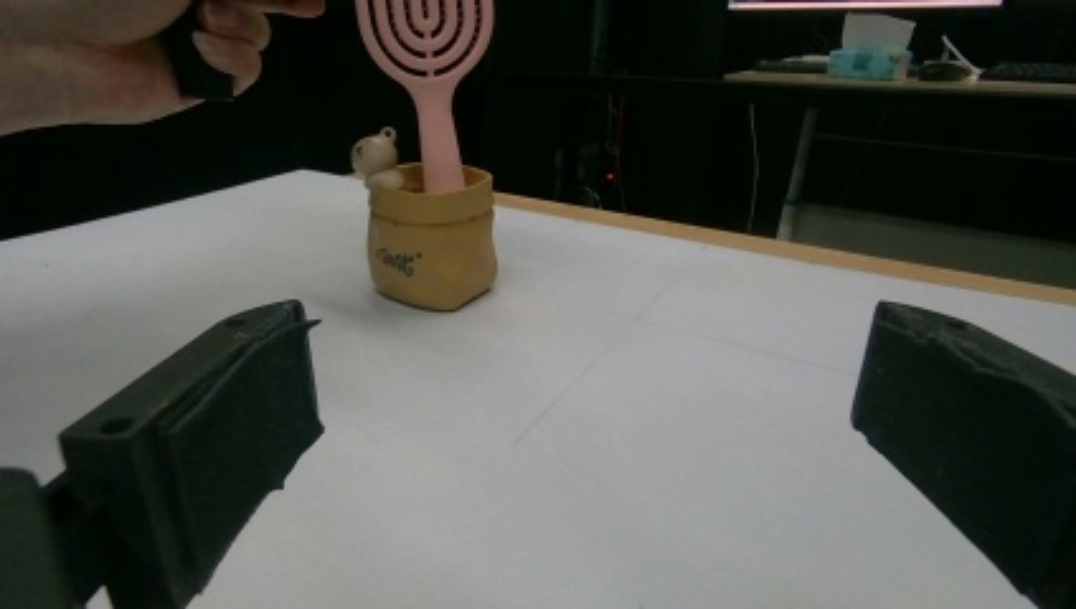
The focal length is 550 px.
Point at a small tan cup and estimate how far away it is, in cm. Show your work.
Position in the image: (432, 257)
Edges: (369, 238), (491, 238)
Size in the image = 491 − 369 = 122 px
Real size ≈ 7.5 cm
Depth = focal length × real size / size in the image = 550 × 7.5 / 122 = 33.8 cm
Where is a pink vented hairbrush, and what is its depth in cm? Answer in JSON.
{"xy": [402, 26], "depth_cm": 28.7}
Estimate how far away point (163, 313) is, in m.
0.346
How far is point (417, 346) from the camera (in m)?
0.309
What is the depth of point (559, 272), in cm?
40.0
